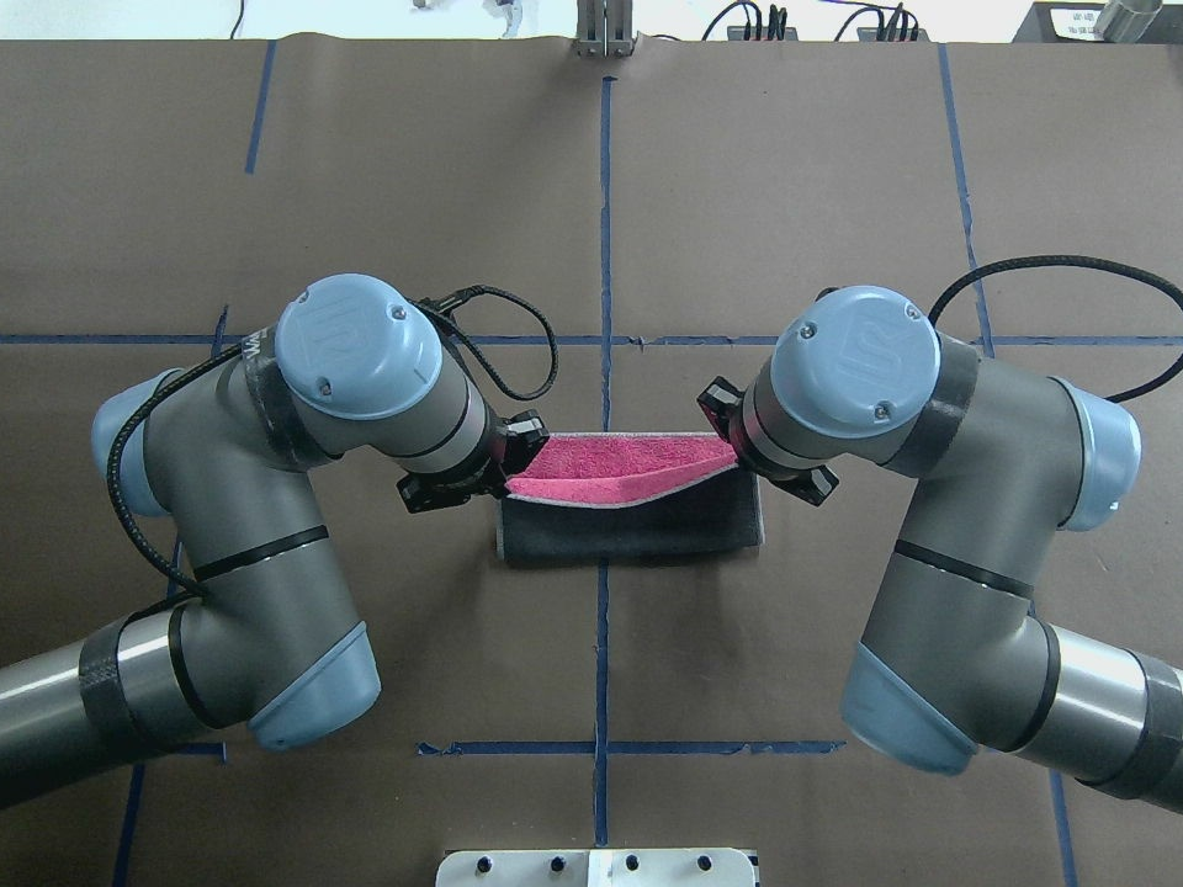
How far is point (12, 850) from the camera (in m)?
0.719
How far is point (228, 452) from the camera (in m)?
0.466
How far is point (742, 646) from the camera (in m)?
0.790
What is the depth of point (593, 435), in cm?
85.5
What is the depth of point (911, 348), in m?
0.426
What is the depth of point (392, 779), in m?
0.743
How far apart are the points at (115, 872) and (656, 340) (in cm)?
67.4
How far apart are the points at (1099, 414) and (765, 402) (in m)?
0.175
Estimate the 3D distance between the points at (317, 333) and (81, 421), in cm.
56.2
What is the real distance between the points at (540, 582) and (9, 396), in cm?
56.9
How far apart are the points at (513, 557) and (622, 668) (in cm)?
14.5
